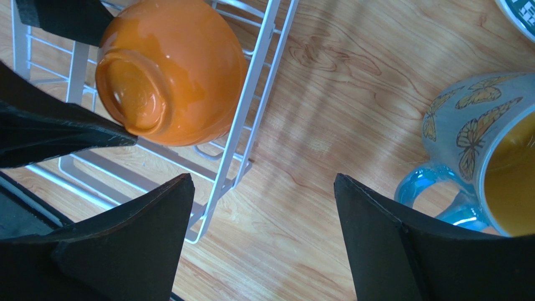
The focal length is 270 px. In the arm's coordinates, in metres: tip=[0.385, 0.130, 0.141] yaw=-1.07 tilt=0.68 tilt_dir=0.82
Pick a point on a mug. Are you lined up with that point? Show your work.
Mug: pixel (477, 138)
Where the gripper would land if lowered straight down: (295, 137)
Error right in the picture ~ 0.107 m
Error up in the picture ~ 0.025 m
Picture right, in the arm's axes = (cos(yaw), sin(yaw)) = (cos(-1.07), sin(-1.07)) = (0.480, -0.877)
Picture up, in the arm's axes = (-sin(yaw), cos(yaw)) = (0.877, 0.480)
Move = error right * picture right + error up * picture up = 0.107 * (0.480, -0.877) + 0.025 * (0.877, 0.480) = (0.073, -0.082) m
New position = tip + move = (0.385, 0.130) + (0.073, -0.082) = (0.458, 0.048) m
Length of the move = sqrt(0.073**2 + (-0.082)**2) = 0.110 m
Lined up (within 0.02 m)? 0.110 >= 0.02, so no
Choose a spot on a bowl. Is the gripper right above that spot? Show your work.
Bowl: pixel (172, 69)
Where the gripper would land if lowered straight down: (295, 137)
Error right in the picture ~ -0.058 m
Error up in the picture ~ 0.061 m
Picture right, in the arm's axes = (cos(yaw), sin(yaw)) = (cos(-1.07), sin(-1.07)) = (0.480, -0.877)
Picture up, in the arm's axes = (-sin(yaw), cos(yaw)) = (0.877, 0.480)
Move = error right * picture right + error up * picture up = -0.058 * (0.480, -0.877) + 0.061 * (0.877, 0.480) = (0.026, 0.080) m
New position = tip + move = (0.385, 0.130) + (0.026, 0.080) = (0.411, 0.210) m
Length of the move = sqrt(0.026**2 + 0.080**2) = 0.084 m
Lined up (within 0.02 m)? 0.084 >= 0.02, so no
